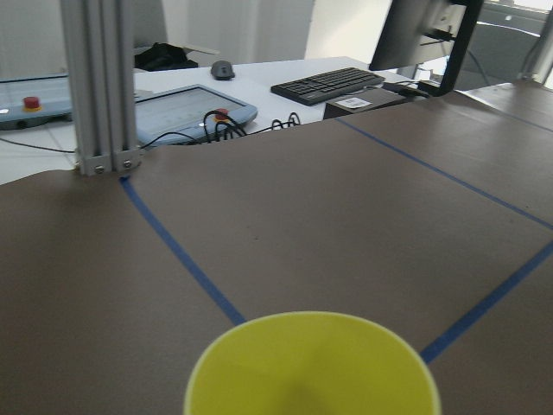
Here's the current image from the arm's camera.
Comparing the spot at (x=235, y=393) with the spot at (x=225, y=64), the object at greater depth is the spot at (x=225, y=64).
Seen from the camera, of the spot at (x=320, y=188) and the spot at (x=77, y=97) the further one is the spot at (x=320, y=188).
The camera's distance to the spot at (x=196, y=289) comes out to thirty-four centimetres.
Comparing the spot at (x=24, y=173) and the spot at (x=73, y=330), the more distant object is the spot at (x=24, y=173).
